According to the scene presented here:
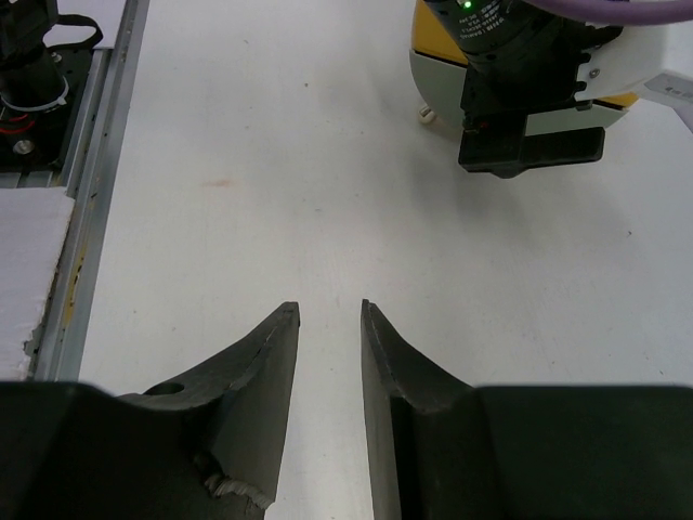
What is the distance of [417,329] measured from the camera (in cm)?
37.1

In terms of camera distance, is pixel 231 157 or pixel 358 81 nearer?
pixel 231 157

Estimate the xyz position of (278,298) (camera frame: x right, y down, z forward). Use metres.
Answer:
(-0.060, 0.028, 0.375)

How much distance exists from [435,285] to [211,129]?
0.994ft

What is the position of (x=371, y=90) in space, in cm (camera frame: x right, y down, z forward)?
(3.2, -22.3, 53.5)

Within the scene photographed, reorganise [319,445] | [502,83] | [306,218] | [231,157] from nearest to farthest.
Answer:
[502,83] < [319,445] < [306,218] < [231,157]

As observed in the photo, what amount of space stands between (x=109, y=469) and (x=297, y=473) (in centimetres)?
29.8

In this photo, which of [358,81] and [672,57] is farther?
[358,81]

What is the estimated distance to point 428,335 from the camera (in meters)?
0.369

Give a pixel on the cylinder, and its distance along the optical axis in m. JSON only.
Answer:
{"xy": [432, 70], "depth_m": 0.428}

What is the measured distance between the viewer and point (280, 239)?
408 mm

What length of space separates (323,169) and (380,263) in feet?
0.427

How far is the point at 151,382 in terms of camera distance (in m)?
0.328

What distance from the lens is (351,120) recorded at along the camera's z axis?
19.81 inches

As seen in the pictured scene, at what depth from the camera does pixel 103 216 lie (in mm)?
408

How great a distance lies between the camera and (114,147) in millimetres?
454

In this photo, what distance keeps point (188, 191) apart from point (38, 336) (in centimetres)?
18.4

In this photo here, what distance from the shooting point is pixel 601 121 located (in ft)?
1.349
